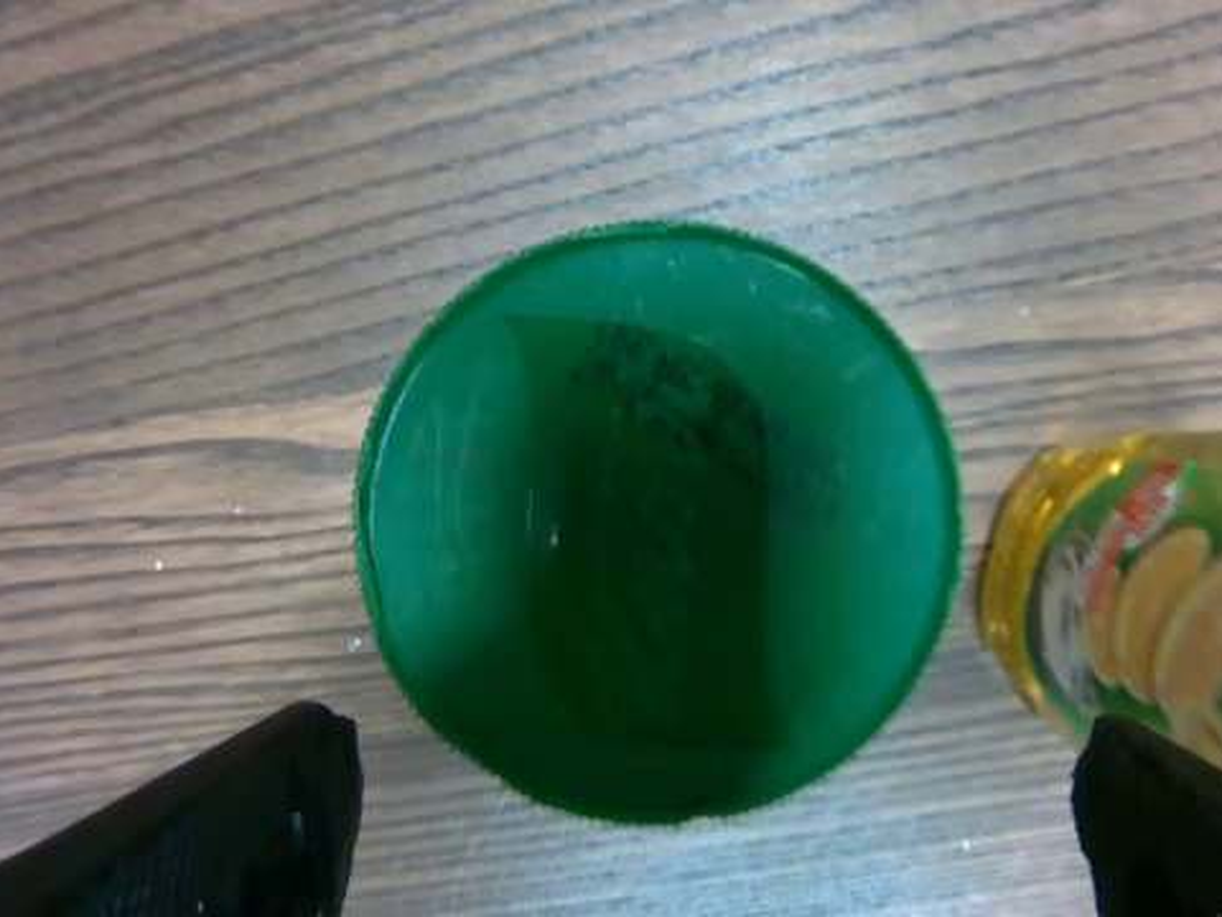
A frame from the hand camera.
Q: How much jaw opening does the green-lidded container require, in mm? Return JSON.
A: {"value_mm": 64}
Q: Along the viewing direction, how far away is the green-lidded container, in mm? Return JSON.
A: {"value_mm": 88}
